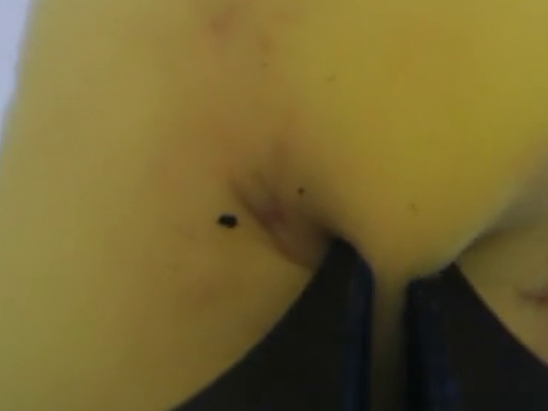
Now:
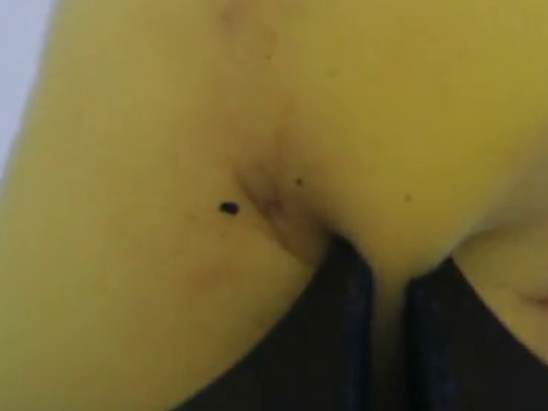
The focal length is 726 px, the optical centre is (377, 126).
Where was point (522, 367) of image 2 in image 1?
on the gripper
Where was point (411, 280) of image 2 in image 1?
on the gripper
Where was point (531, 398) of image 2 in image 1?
on the gripper
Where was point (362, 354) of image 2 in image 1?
on the gripper
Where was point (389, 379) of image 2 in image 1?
on the gripper
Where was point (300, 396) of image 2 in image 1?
on the gripper
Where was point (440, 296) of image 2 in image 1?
on the gripper
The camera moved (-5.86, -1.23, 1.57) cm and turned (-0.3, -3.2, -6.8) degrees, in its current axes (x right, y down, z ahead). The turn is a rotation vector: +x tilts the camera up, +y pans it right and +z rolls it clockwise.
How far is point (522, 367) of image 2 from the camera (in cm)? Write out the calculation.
Match in image 1: it moves with the camera, so can't triangulate
Depth ≈ 7.8 cm
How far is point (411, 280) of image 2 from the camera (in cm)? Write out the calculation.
Match in image 1: it moves with the camera, so can't triangulate
Depth ≈ 10.0 cm
